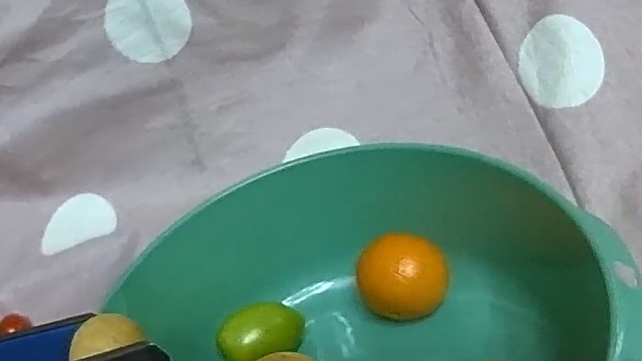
Direction check: does moving the green bowl @ (548,297) to the green fruit @ (260,328) mean going left or right in the image? Format: JSON
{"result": "left"}
Is the orange fruit @ (399,273) narrow enough for gripper fingers that max out at 20 mm? Format: JSON
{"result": false}
Getting the orange fruit @ (399,273) to the green fruit @ (260,328) means moving it which way on screen, right or left? Format: JSON
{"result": "left"}
On the screen, to get to the green fruit @ (260,328), which vertical direction does the orange fruit @ (399,273) need to take? Format: JSON
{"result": "down"}
